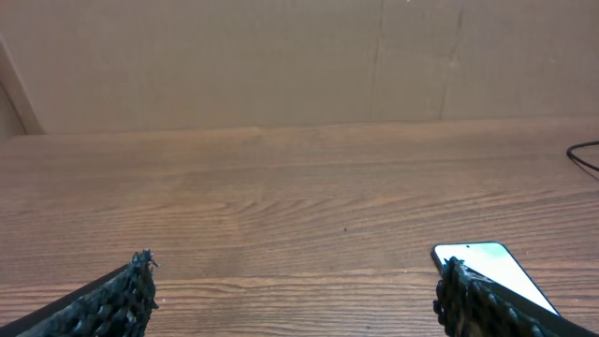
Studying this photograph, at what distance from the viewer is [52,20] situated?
0.52m

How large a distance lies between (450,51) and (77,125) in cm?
74.1

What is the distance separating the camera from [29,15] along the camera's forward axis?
51.2 cm

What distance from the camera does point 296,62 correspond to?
0.56m

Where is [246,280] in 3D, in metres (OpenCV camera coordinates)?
(-0.053, 0.109, 0.296)

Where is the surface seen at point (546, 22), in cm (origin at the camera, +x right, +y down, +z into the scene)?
(44.0, -26.2, 53.9)

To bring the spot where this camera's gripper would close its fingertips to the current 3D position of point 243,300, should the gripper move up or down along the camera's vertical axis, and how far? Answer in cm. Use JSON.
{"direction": "down", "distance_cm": 8.7}

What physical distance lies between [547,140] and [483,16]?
0.25m

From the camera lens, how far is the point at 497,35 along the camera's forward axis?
0.55 m

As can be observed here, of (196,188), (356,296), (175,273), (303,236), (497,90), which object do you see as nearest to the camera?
(356,296)

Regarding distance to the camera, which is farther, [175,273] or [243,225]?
[243,225]

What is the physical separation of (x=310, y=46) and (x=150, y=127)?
35.5 cm

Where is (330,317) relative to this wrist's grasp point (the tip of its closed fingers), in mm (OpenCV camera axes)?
(27, 94, 165)

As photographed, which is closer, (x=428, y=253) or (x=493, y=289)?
(x=493, y=289)

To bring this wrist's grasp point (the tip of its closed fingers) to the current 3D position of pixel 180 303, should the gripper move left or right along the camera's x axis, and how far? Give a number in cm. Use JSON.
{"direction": "left", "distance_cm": 10.9}

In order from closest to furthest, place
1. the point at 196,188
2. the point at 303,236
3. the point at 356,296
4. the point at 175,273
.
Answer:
the point at 356,296
the point at 175,273
the point at 303,236
the point at 196,188

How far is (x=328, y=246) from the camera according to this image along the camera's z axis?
331 millimetres

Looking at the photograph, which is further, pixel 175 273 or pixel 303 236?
pixel 303 236

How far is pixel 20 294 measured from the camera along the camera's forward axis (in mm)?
289

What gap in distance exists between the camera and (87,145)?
0.56m

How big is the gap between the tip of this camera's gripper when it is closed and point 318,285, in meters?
0.21

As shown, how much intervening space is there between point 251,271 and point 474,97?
55.4 centimetres

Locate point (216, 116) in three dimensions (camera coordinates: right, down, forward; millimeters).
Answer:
(-167, -105, 605)

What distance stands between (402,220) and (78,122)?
2.085 feet

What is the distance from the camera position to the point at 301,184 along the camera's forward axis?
43.5 centimetres

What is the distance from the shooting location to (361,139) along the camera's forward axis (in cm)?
55.2

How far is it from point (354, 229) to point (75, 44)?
57.5 centimetres
